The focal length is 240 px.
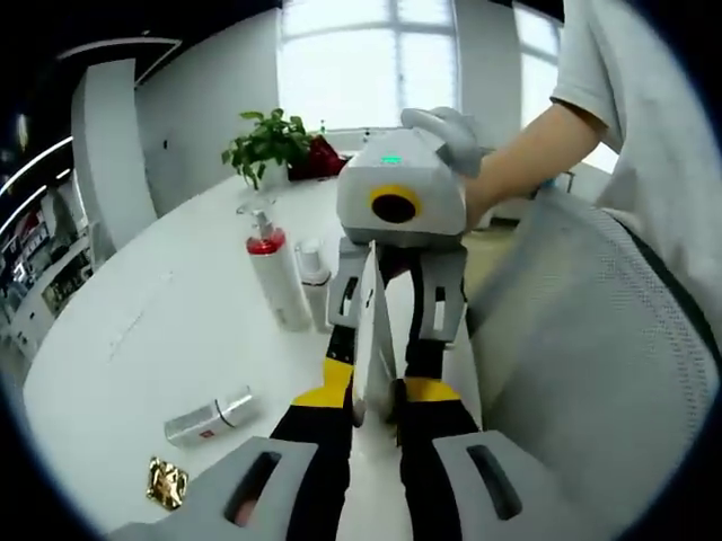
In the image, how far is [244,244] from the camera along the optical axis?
508 mm

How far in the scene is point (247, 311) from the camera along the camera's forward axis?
1.076 feet

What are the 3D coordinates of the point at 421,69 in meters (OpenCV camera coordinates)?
(0.534, -1.948, 1.655)

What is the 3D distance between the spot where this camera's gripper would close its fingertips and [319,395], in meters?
0.038

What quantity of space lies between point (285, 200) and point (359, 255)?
2.261 ft

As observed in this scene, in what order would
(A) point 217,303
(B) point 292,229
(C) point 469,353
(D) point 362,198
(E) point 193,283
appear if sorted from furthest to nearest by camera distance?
(B) point 292,229, (E) point 193,283, (A) point 217,303, (C) point 469,353, (D) point 362,198

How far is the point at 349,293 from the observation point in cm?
16.1

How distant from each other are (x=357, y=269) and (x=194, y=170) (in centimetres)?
327.6

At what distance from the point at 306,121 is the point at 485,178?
244.5cm

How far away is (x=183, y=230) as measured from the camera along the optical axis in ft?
2.087

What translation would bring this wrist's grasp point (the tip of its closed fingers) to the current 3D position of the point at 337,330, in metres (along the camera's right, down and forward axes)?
(-0.016, -0.012, 0.025)

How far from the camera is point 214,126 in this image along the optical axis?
1.973 metres

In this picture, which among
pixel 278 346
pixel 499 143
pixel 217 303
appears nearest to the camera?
pixel 278 346

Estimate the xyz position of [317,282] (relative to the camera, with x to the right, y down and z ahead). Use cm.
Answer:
(-5.0, 1.2, 24.1)

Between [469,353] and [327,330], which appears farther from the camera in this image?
[327,330]

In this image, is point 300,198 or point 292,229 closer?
point 292,229

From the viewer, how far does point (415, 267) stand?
6.43 inches

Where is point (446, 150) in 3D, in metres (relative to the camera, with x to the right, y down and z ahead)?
(0.045, -0.067, 0.117)

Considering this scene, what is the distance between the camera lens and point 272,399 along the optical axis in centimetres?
21.6

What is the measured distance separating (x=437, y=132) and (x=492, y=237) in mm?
2320

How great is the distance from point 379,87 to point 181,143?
2.496m

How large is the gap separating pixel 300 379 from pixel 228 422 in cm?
9.7

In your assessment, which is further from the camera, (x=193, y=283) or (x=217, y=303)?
(x=193, y=283)

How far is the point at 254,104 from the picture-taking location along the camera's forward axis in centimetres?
187.5

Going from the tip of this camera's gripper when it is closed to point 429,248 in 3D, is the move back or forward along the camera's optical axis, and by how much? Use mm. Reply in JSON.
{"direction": "forward", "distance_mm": 29}

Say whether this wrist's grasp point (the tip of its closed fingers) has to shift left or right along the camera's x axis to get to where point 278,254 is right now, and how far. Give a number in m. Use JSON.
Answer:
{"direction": "left", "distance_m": 0.086}

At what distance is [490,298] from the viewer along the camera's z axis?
0.960 feet
